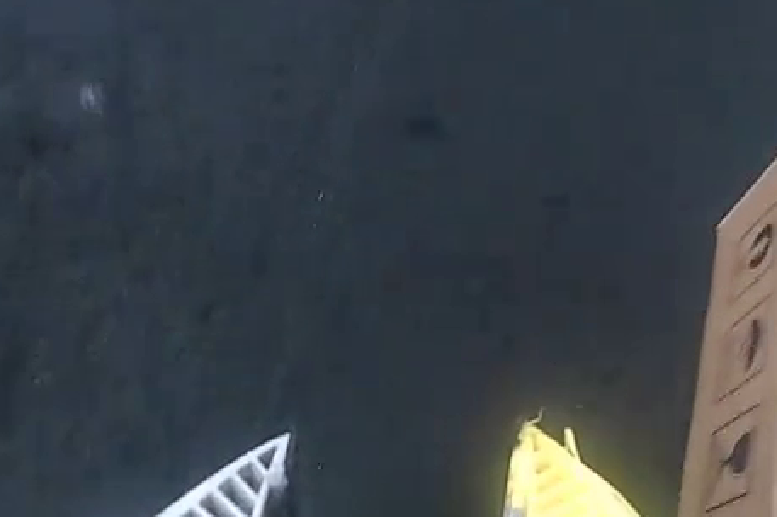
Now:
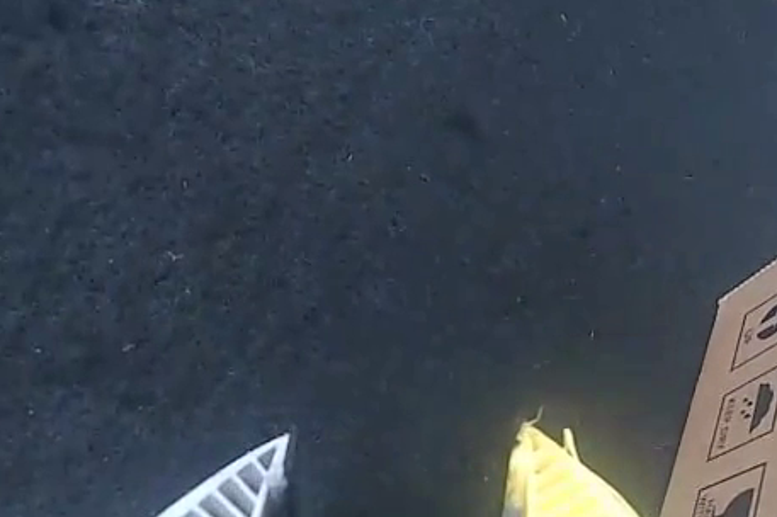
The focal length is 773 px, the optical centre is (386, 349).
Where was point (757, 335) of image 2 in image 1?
[749, 264]
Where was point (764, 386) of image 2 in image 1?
[755, 322]
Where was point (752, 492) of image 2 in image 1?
[750, 435]
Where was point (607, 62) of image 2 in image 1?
[559, 7]
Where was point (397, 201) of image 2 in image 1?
[368, 218]
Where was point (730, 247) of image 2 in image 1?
[721, 166]
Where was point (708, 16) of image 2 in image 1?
out of view
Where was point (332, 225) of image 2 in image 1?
[310, 260]
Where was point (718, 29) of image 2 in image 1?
out of view
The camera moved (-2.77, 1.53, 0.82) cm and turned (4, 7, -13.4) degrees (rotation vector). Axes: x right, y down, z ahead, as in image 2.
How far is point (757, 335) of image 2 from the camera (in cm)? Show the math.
Match in image 1: (749, 264)
Lens distortion: small
Without the rotation = (749, 264) rotated by (-4, -7, 13.4) degrees = (643, 392)
Parallax in x = 643 - 757 = -114 px
Pixels from centre = 643 - 386 = 257 px
Depth = (focal length × move right - pixels from centre × move ahead) / parallax = (773 × (-2.77) - 257 × 0.82) / (-114) = (-2141.21 - 210.74) / (-114) = -2351.95 / (-114) = 20.6 cm
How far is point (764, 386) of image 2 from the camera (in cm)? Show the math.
Match in image 1: (755, 322)
Lens distortion: small
Without the rotation = (755, 322) rotated by (-4, -7, 13.4) degrees = (637, 447)
Parallax in x = 637 - 764 = -127 px
Pixels from centre = 637 - 386 = 251 px
Depth = (focal length × move right - pixels from centre × move ahead) / parallax = (773 × (-2.77) - 251 × 0.82) / (-127) = (-2141.21 - 205.82) / (-127) = -2347.03 / (-127) = 18.5 cm
